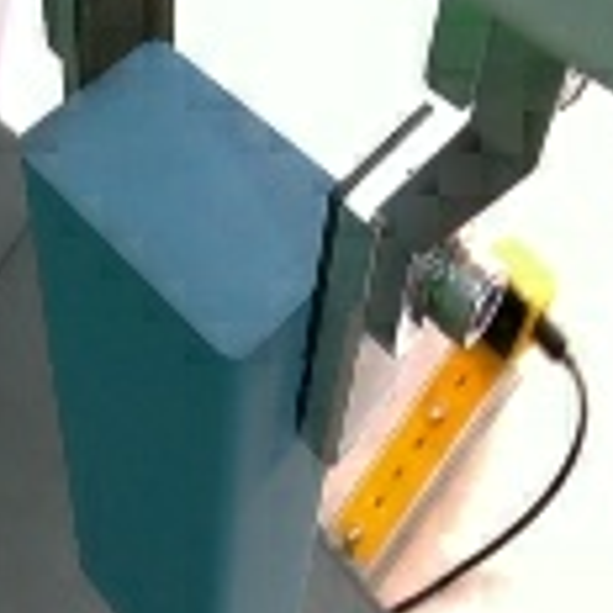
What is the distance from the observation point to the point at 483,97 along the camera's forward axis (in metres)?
0.102

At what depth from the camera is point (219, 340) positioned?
11.1cm

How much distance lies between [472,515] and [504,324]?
106mm

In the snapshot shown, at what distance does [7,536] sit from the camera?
453 mm

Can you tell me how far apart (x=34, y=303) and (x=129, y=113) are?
450 millimetres

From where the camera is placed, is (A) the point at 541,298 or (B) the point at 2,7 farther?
(B) the point at 2,7

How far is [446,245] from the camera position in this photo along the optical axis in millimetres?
114

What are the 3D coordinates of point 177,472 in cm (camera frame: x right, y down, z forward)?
(-2.1, 2.0, 13.3)

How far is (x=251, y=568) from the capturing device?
0.478 ft

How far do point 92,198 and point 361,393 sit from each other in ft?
0.149

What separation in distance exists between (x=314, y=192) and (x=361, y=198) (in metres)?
0.020

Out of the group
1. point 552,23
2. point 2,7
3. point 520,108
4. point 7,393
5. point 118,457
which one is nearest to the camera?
point 552,23

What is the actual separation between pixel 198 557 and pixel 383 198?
0.199 ft

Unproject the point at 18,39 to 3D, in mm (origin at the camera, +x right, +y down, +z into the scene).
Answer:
(-294, -205, 842)

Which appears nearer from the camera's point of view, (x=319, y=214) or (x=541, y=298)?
(x=319, y=214)

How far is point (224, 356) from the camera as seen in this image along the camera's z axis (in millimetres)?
111

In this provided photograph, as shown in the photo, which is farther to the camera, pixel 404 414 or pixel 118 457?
pixel 404 414

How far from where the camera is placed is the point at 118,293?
0.402ft

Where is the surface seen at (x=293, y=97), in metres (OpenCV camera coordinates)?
(-0.013, -0.124, 0.695)

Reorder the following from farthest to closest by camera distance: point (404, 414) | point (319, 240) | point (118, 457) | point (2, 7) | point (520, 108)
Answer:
1. point (2, 7)
2. point (404, 414)
3. point (118, 457)
4. point (319, 240)
5. point (520, 108)

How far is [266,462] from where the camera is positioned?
130mm

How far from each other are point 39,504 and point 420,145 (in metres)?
0.412

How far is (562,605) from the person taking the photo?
54.4cm
